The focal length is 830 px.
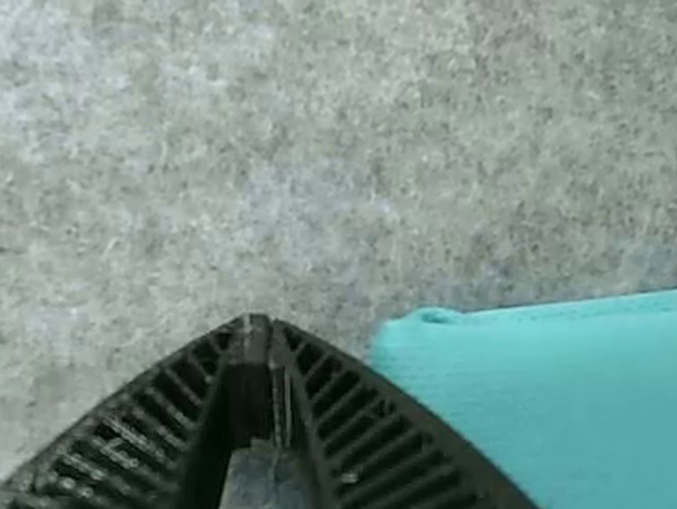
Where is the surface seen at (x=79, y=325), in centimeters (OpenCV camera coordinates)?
(-3.9, 1.1, 12.6)

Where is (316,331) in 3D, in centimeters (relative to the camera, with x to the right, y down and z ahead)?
(-0.3, 1.2, 12.9)

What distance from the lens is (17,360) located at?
0.409 feet

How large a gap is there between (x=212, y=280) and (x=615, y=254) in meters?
0.064

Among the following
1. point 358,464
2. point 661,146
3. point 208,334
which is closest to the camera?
point 358,464

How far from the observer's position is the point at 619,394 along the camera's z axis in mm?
115

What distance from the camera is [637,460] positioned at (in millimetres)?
115

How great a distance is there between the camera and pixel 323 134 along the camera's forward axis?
0.133 meters

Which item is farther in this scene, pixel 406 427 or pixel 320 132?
pixel 320 132

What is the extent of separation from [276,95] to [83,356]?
51 millimetres

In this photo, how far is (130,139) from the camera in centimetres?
12.9

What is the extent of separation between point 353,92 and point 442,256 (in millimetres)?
30

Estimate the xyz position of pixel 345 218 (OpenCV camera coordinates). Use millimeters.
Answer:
(1, -6, 132)

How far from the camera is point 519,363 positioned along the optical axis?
11.4 centimetres

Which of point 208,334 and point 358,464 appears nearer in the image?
point 358,464

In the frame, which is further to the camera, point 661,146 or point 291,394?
point 661,146

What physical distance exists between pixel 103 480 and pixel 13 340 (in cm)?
4.2

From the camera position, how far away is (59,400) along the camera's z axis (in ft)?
0.409

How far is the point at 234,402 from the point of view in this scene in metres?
0.116

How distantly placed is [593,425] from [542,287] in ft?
0.086

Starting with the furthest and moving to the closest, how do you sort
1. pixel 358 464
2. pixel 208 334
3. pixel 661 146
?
pixel 661 146, pixel 208 334, pixel 358 464

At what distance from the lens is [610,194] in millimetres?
136

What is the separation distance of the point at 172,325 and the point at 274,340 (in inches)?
0.73
